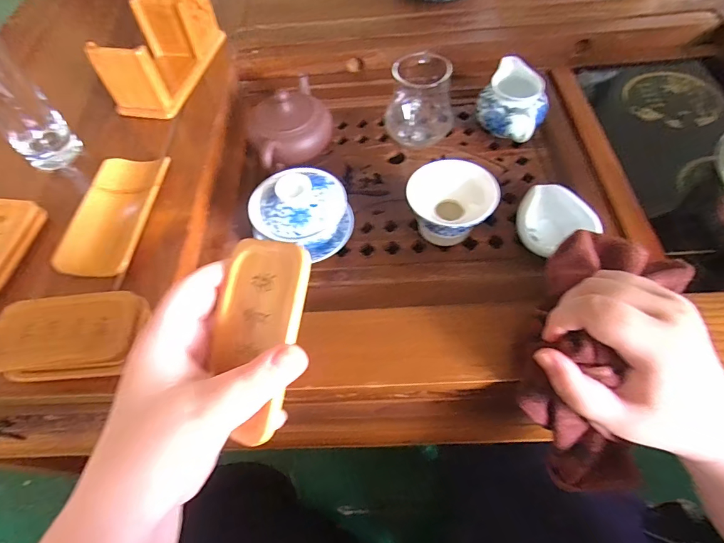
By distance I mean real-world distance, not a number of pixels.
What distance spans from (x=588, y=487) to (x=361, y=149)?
1.409 feet

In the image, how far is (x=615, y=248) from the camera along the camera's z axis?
33.2 cm

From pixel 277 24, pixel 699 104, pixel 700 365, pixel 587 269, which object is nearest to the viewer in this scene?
pixel 700 365

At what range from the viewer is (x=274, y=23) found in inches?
24.15

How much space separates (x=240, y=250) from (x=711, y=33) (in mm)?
685

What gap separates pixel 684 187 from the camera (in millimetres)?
420

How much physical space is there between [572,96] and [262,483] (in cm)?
65.1

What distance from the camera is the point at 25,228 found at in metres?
0.402

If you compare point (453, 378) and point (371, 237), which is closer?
point (453, 378)

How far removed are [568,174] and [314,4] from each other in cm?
47.5

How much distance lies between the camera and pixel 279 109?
47.2cm

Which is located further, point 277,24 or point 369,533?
point 369,533

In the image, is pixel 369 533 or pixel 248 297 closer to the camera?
pixel 248 297

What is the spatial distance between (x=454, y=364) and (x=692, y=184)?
30.9 cm

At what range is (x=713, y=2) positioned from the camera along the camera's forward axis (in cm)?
55.4

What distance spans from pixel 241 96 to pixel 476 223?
1.309 feet

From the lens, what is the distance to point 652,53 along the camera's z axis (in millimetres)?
556

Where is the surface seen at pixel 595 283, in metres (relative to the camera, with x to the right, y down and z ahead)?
(0.157, 0.008, 0.270)

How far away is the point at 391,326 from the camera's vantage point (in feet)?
1.067

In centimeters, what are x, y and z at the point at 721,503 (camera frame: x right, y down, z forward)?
(23.5, 15.2, 26.3)

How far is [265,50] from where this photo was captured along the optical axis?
58.5 centimetres

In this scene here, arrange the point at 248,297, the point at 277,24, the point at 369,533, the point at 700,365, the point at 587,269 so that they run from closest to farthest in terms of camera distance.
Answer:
the point at 248,297 < the point at 700,365 < the point at 587,269 < the point at 277,24 < the point at 369,533

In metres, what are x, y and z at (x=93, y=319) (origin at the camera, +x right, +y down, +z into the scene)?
(-0.216, 0.039, 0.323)
